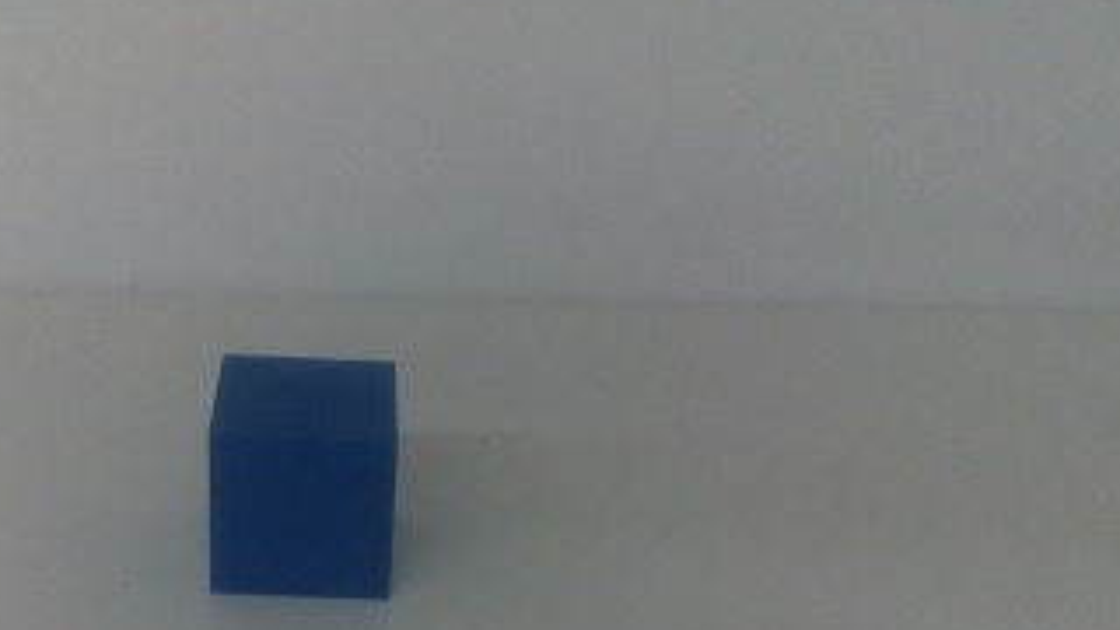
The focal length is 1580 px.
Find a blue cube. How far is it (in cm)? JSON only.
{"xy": [302, 435], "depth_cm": 40.9}
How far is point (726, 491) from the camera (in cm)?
50.7
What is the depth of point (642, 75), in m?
0.584
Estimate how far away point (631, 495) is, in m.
0.502
